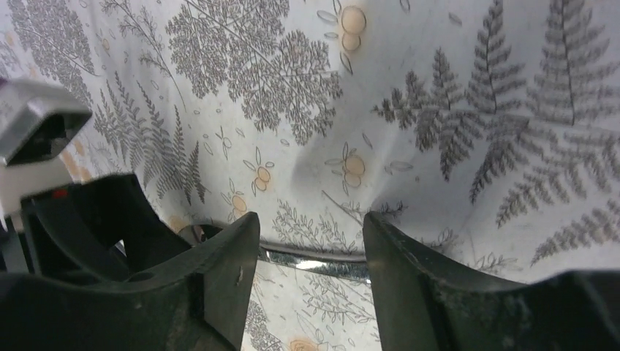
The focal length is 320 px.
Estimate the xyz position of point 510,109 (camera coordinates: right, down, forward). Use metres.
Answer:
(0.065, -0.023, 0.103)

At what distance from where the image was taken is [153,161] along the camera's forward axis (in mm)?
253

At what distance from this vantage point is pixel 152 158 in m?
0.25

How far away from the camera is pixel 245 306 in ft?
0.39

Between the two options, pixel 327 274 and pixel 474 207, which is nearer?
pixel 474 207

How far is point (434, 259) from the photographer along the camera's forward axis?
0.09 m

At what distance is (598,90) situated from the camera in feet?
0.29

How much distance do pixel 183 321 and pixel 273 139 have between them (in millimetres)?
117

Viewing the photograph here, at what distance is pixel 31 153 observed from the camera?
0.571ft

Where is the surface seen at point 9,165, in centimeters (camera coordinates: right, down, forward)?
(-16.1, -0.7, 16.6)

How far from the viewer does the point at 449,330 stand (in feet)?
0.18

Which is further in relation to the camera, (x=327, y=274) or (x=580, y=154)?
(x=327, y=274)

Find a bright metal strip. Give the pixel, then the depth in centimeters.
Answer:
(314,262), 18.6 centimeters

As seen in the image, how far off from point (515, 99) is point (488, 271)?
0.07 meters

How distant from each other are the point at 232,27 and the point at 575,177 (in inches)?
6.10

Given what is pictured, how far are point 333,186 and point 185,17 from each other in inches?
4.87

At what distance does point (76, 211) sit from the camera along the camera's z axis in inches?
6.66

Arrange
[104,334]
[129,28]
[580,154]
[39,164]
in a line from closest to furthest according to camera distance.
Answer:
[104,334]
[580,154]
[39,164]
[129,28]
